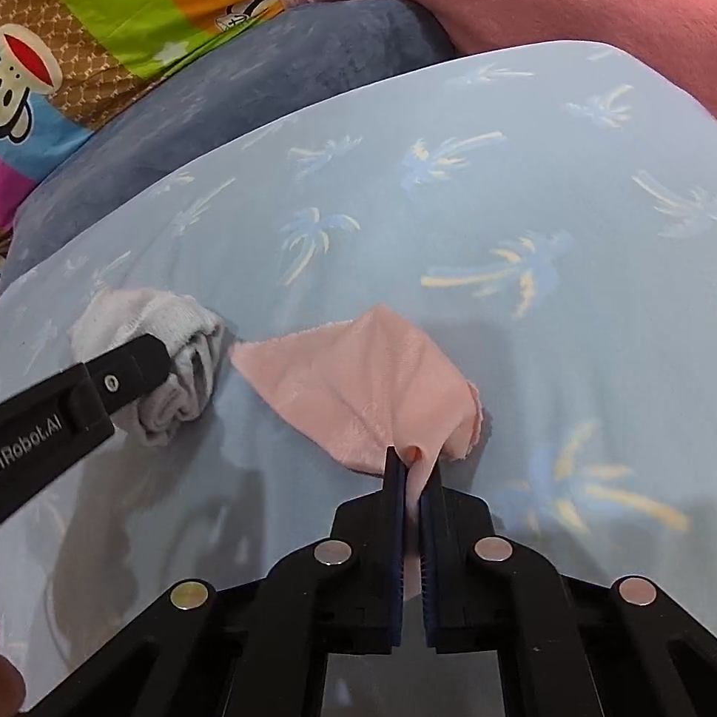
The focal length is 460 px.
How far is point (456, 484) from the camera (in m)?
0.129
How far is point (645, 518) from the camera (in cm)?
10.6
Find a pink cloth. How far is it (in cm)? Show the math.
Pixel: (370, 384)
Endpoints: (313, 440), (420, 329)
Span in the image = sqrt((420 - 313)^2 + (440 - 329)^2) = 154 px
Physical span ≈ 4.8 cm
Distance = focal length * physical span / span in the image = 460 * 4.8 / 154 = 14.3 cm
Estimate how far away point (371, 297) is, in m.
0.177
